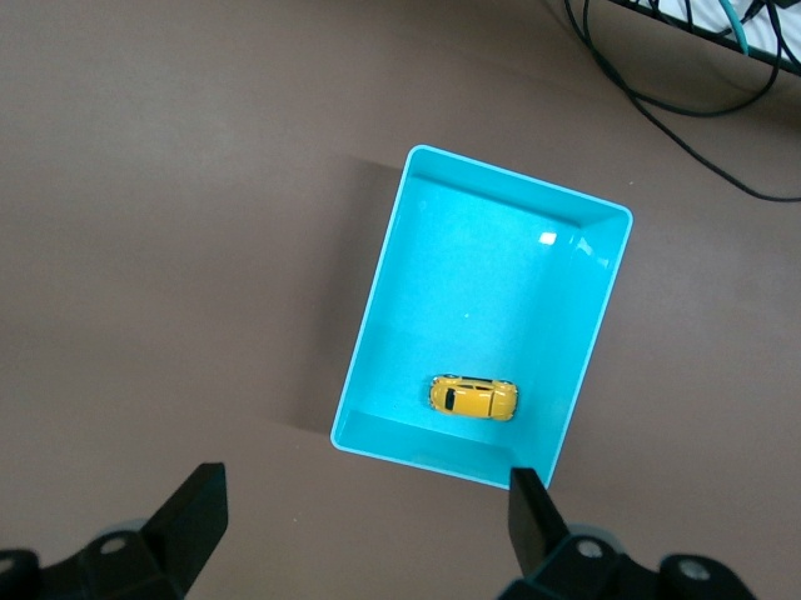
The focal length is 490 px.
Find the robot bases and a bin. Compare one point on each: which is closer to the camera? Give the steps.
Robot bases: pixel (107, 565), depth: about 9.9 cm
Bin: pixel (376, 325), depth: about 58.7 cm
Compare the depths: 9.9 < 58.7
Closer: robot bases
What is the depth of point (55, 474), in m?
0.581
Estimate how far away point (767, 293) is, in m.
0.619
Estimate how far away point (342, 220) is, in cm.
57.4
